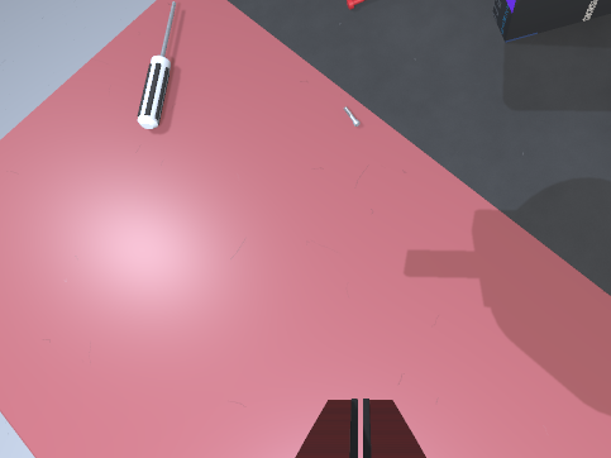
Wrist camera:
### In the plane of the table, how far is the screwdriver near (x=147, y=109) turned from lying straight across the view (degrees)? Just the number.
85

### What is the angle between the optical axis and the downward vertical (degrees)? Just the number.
24

